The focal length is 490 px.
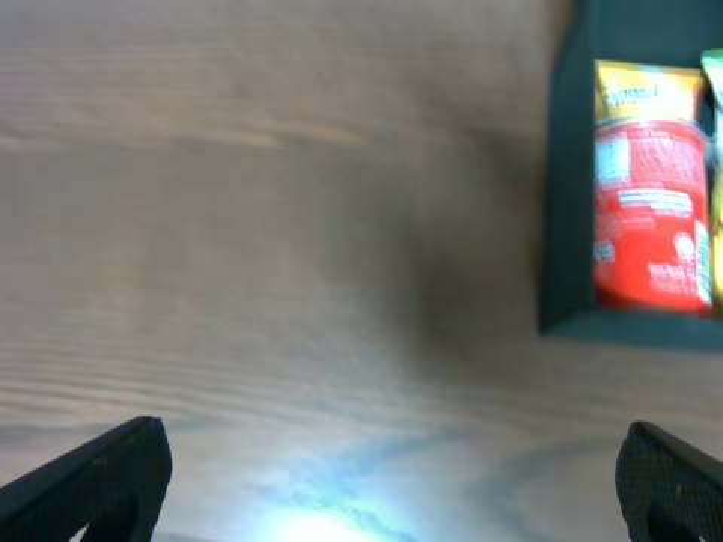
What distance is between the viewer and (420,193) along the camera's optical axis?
1.031 feet

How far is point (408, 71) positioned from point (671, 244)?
0.682 ft

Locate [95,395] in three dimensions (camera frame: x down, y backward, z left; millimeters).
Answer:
(76, -305, 161)

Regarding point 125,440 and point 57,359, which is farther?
point 57,359

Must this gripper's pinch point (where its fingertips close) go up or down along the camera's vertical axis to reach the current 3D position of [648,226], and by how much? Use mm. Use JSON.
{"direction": "up", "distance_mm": 55}

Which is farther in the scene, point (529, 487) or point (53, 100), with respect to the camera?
point (53, 100)

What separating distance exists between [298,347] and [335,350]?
2.2cm

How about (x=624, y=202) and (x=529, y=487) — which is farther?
(x=529, y=487)

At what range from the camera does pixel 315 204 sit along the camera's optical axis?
0.321 meters

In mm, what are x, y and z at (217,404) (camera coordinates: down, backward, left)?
(79, -294, 85)

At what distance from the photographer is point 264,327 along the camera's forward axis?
0.304 m

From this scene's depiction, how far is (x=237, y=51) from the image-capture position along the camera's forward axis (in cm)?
36.2

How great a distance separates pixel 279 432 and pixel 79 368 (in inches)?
5.29

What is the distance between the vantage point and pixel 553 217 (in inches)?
10.97

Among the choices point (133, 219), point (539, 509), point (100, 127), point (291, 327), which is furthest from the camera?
point (100, 127)

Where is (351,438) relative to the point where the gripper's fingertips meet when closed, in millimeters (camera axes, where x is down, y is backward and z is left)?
(62, -185, 10)

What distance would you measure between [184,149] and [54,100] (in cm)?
11.4

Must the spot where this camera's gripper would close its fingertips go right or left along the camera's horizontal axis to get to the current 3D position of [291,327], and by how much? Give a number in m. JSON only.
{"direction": "left", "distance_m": 0.047}

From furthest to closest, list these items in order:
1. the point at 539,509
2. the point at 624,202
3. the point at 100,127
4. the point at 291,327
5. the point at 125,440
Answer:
the point at 100,127
the point at 291,327
the point at 539,509
the point at 624,202
the point at 125,440

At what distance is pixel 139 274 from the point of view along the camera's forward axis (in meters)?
0.323

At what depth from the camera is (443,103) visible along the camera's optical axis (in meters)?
0.330

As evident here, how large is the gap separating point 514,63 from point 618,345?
0.656 ft

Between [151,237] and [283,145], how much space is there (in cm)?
10.7

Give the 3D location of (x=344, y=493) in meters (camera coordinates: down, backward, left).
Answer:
(0.124, -0.272, 0.009)

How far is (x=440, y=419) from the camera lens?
0.906 feet

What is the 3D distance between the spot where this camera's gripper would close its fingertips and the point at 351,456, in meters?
0.196

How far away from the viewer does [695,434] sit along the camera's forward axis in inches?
10.10
